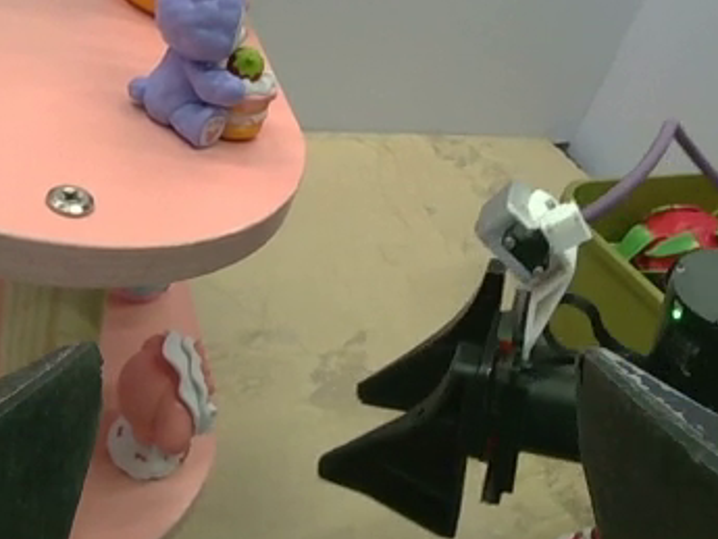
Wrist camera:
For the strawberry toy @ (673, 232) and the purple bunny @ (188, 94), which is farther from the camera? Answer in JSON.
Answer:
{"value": "strawberry toy"}
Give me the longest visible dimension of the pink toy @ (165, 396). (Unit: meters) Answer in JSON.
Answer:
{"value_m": 0.07}
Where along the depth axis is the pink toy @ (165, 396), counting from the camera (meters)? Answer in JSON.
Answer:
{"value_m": 0.33}
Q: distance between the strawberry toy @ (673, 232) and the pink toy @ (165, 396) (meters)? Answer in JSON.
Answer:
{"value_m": 0.65}
